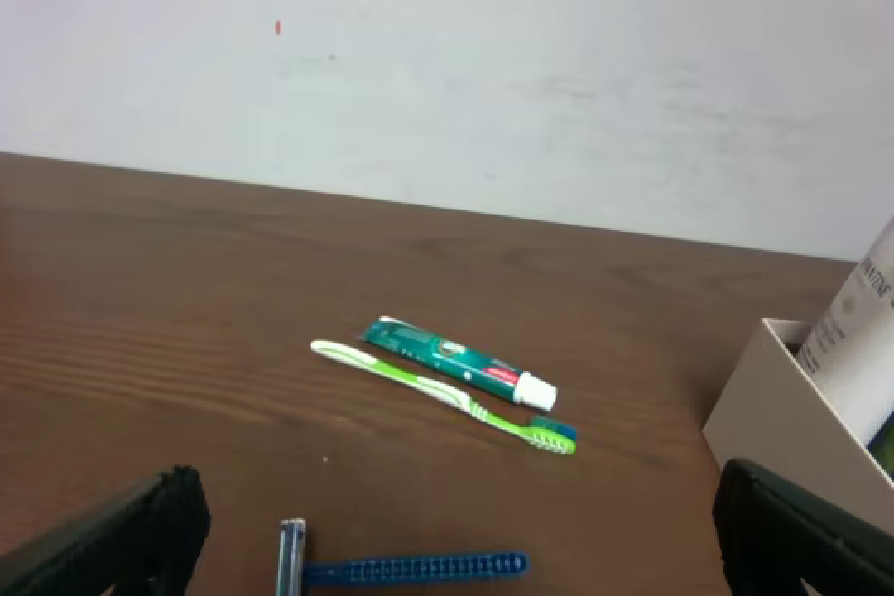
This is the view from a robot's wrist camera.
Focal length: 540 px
Which way do you tap the green toothpaste tube at (479, 370), right or left in this view, to close the gap between it and the white tube at (876, 340)?
Right.
Suppose the white tube at (876, 340) leans over sideways onto the green toothpaste tube at (479, 370). Which side of the white tube at (876, 340) should be propped, right or left, camera's view?
Left.
With view-space z negative in front of the camera, would the white tube at (876, 340) or the green toothpaste tube at (479, 370) have a z of smaller magnitude? Answer the white tube at (876, 340) or the green toothpaste tube at (479, 370).
The white tube.
If an editor dragged the two together until they overlapped, respecting occlusion by depth, which of the green toothpaste tube at (479, 370) or the white tube at (876, 340) would get covered?
The green toothpaste tube.
